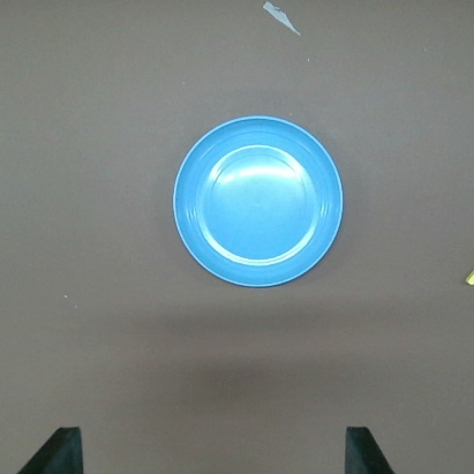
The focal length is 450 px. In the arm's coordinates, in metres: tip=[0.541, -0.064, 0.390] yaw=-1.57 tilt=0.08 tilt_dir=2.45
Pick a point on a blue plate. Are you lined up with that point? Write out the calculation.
Blue plate: at (258, 188)
Going straight down, the gripper lands at: (250, 272)
Offset right in the image ~ 0.010 m
Offset up in the image ~ 0.100 m
Image right, in the arm's axes = (cos(yaw), sin(yaw)) = (cos(-1.57), sin(-1.57)) = (0.001, -1.000)
Image up, in the arm's axes = (-sin(yaw), cos(yaw)) = (1.000, 0.001)
Move = offset right * image right + offset up * image up = 0.010 * (0.001, -1.000) + 0.100 * (1.000, 0.001) = (0.100, -0.010) m
Target = tip + move = (0.541, -0.064) + (0.100, -0.010) = (0.641, -0.074) m
Distance to move = sqrt(0.100**2 + (-0.010)**2) = 0.100 m
Lined up (within 0.02 m)? 0.100 >= 0.02, so no
